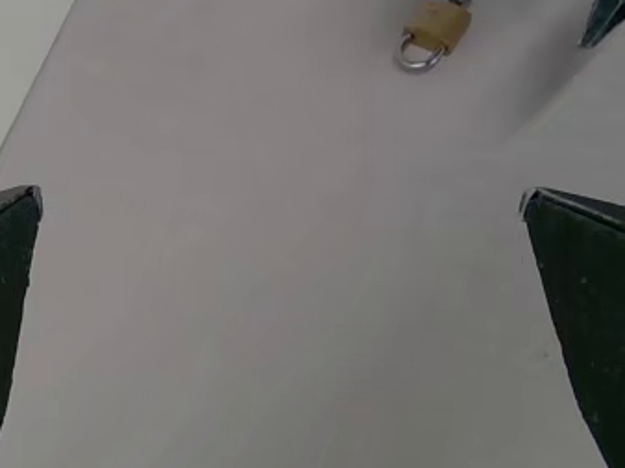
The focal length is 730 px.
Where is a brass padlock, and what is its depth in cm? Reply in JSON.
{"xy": [437, 26], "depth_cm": 29.2}
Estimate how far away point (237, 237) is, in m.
0.265
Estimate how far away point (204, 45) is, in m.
0.324
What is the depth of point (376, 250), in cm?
25.2
